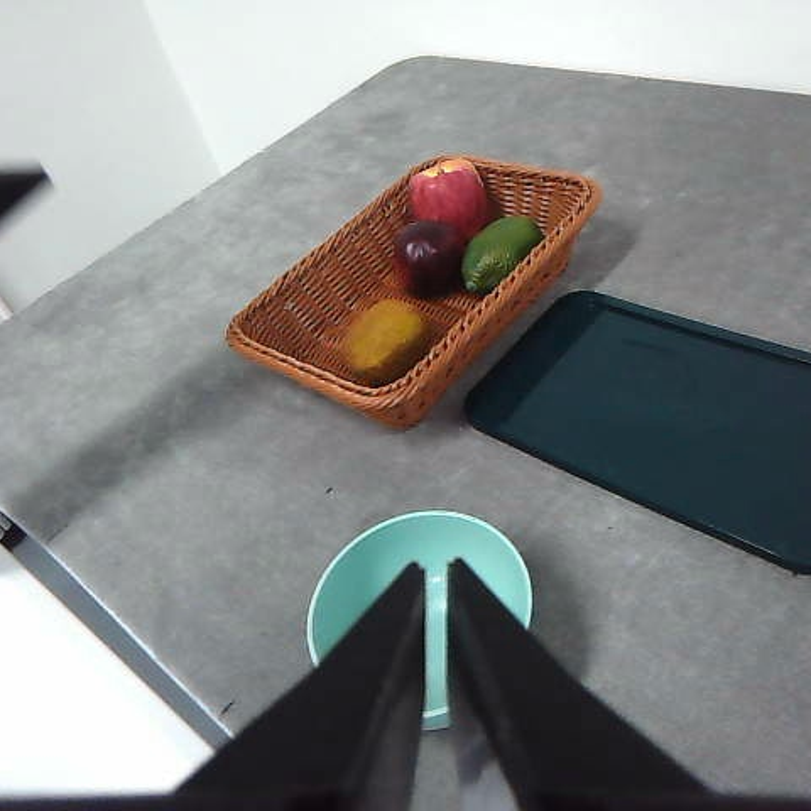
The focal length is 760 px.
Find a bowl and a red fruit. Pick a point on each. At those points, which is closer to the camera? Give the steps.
Bowl: pixel (428, 539), depth ≈ 43.3 cm
Red fruit: pixel (446, 193), depth ≈ 64.9 cm
Depths: 43.3 < 64.9
Closer to the camera: bowl
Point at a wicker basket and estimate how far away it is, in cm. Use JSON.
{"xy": [289, 330], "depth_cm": 63.4}
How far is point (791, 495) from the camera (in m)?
0.451
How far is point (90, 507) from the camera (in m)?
0.581
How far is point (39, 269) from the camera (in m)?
1.486
